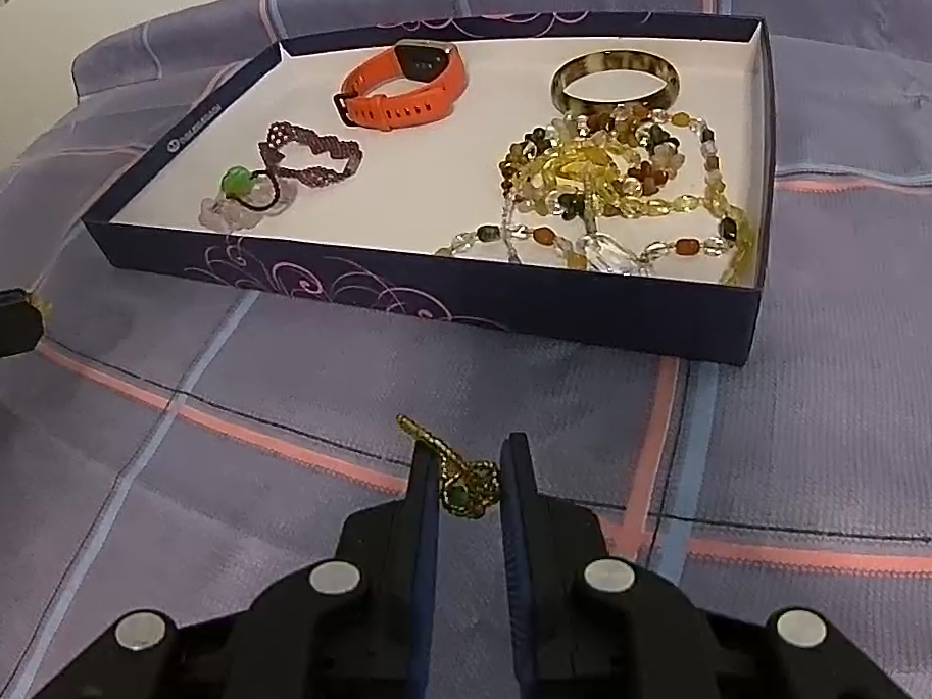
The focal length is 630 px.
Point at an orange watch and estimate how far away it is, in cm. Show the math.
Position in the image: (436, 66)
Opposite edges: (334, 99), (466, 72)
Size in the image = sqrt((466 - 334)^2 + (99 - 72)^2) = 135 px
Physical size: about 6.9 cm
Depth = focal length * physical size / size in the image = 630 * 6.9 / 135 = 32.2 cm
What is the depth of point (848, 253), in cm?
18.5
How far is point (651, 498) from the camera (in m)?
0.149
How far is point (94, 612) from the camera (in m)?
0.156
